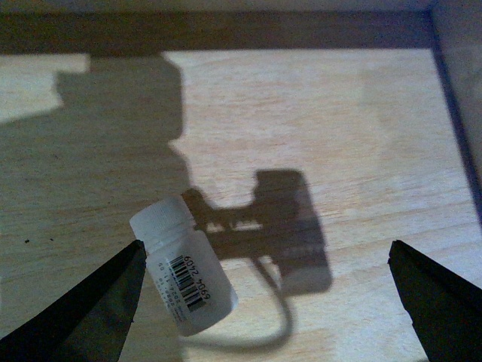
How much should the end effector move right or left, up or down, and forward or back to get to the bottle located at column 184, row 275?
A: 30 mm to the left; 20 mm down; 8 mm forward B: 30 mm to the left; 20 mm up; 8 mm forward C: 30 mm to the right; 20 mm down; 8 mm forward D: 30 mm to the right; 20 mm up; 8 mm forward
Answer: A
